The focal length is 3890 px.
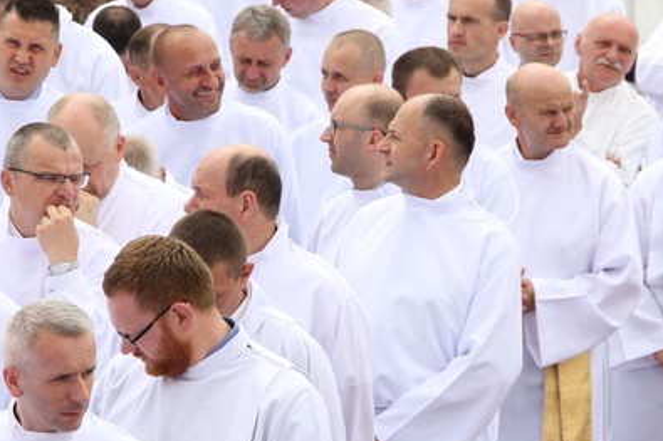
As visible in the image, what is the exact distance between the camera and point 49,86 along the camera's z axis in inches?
660

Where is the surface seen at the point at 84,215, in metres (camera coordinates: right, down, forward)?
(-0.83, -0.02, 13.12)

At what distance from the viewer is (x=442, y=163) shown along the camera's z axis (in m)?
12.7

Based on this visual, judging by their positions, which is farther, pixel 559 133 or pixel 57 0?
pixel 57 0

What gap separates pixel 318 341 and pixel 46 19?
397 centimetres

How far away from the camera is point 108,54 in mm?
17798

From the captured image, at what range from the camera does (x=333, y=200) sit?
14351mm

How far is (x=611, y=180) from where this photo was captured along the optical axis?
14.6 m

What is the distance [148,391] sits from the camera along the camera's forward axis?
1007 cm

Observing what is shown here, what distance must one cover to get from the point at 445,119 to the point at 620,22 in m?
5.07

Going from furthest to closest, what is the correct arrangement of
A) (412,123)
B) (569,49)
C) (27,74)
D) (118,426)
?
1. (569,49)
2. (27,74)
3. (412,123)
4. (118,426)

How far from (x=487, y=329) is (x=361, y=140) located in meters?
1.46

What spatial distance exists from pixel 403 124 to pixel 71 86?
545 centimetres

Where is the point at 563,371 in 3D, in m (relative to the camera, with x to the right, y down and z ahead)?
(0.86, 0.56, 14.54)

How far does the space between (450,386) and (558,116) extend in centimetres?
212

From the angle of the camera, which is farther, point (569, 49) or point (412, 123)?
point (569, 49)

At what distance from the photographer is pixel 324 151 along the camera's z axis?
55.2 ft

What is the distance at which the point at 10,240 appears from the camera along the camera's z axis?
12757mm

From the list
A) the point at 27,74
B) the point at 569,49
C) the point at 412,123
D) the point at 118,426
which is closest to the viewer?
the point at 118,426

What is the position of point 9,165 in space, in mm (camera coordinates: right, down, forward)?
(-1036, -178, 12478)

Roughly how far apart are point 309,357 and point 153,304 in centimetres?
144

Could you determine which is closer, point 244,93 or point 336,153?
point 336,153

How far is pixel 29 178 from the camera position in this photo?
12.4 metres
